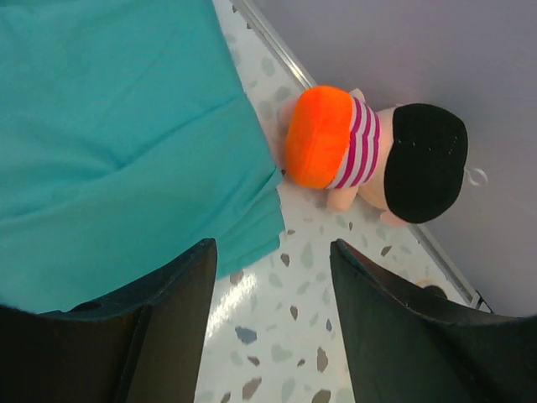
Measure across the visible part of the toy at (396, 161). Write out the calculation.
Actual size ≈ 16.2 cm
Endpoints: (286, 138), (463, 176)
Size in pixels = √((463 − 286)² + (176 − 138)²) = 181 px
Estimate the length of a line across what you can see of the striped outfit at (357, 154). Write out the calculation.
Actual size ≈ 7.0 cm
Endpoints: (348, 186), (371, 109)
Size in pixels = √((371 − 348)² + (186 − 109)²) = 80 px
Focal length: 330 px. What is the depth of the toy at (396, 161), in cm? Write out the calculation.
Distance from the camera = focal length × actual size / size in pixels = 330 × 16.2 / 181 = 29.5 cm
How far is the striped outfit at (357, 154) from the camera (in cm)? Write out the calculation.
Distance from the camera = focal length × actual size / size in pixels = 330 × 7.0 / 80 = 28.9 cm
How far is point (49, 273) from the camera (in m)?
0.196
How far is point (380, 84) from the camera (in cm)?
33.9
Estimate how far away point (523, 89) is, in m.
0.260
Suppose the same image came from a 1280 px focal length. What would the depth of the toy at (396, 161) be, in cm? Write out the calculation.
Distance from the camera = focal length × actual size / size in pixels = 1280 × 16.2 / 181 = 114.6 cm
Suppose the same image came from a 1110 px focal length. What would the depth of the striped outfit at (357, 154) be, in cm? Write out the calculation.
Distance from the camera = focal length × actual size / size in pixels = 1110 × 7.0 / 80 = 97.1 cm
